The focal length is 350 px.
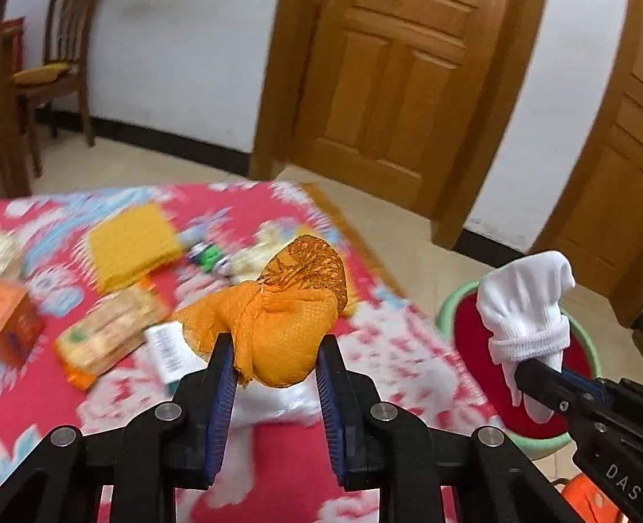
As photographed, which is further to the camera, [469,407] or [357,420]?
[469,407]

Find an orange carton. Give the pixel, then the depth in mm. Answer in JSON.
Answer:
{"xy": [1, 319], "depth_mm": 162}

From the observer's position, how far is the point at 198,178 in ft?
4.910

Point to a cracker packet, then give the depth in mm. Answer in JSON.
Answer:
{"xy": [111, 330], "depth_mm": 215}

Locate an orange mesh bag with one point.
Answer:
(288, 319)

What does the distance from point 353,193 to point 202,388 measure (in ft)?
5.460

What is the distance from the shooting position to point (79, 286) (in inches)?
10.13

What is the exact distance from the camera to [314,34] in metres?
1.365

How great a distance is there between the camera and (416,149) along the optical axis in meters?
1.538

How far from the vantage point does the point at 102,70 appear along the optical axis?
1.364 metres

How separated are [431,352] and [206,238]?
0.812 feet

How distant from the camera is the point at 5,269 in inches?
7.91

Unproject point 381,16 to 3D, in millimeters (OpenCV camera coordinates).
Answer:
(290, -1046, 1244)

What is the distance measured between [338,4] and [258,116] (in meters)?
0.646

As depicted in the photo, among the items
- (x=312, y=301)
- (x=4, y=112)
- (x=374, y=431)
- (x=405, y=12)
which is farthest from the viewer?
(x=405, y=12)

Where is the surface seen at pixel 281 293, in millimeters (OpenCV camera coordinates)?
(-14, 11, 121)

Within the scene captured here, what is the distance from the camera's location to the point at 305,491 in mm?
190

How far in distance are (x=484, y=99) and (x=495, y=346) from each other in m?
1.418

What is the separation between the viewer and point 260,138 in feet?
4.745

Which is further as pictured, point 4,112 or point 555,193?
point 555,193
